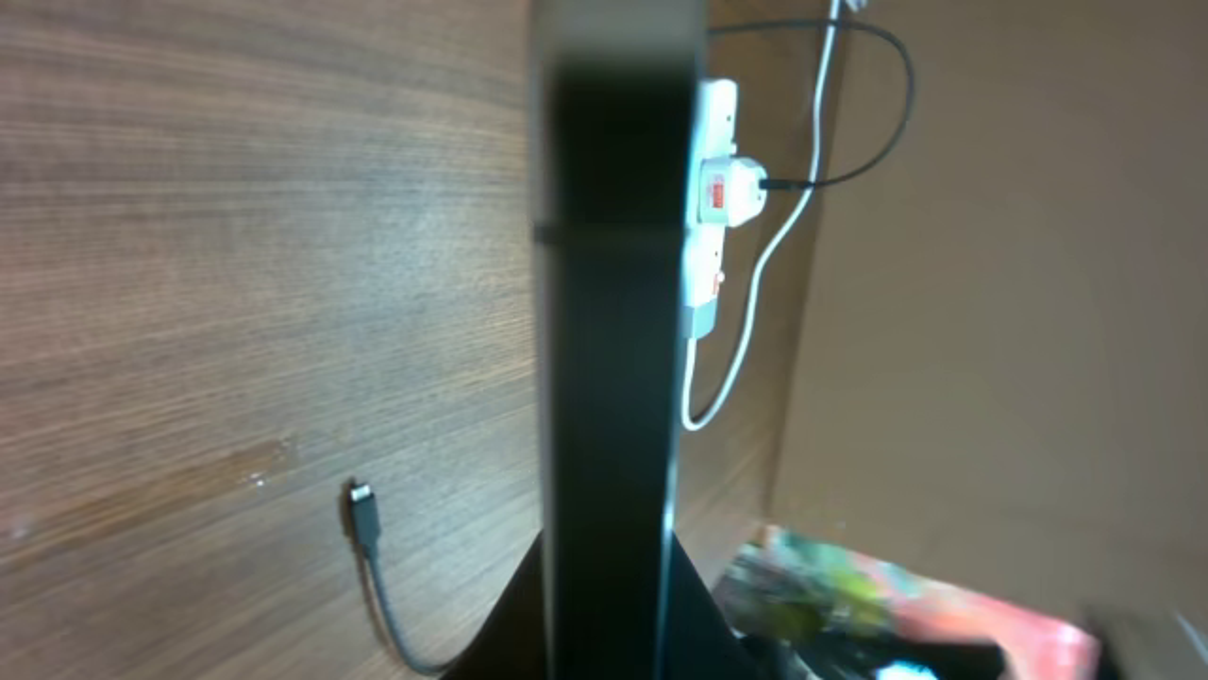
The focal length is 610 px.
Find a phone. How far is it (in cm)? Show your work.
Position in the image: (614, 340)
Endpoints: (542, 340), (680, 340)
Apparent span = 680 - 542 = 138 px
Actual span ≈ 1.1 cm
Distance from the camera = focal length * actual span / apparent span = 610 * 1.1 / 138 = 4.9 cm
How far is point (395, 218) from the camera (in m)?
0.270
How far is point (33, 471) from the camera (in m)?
0.182
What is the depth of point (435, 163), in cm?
28.2
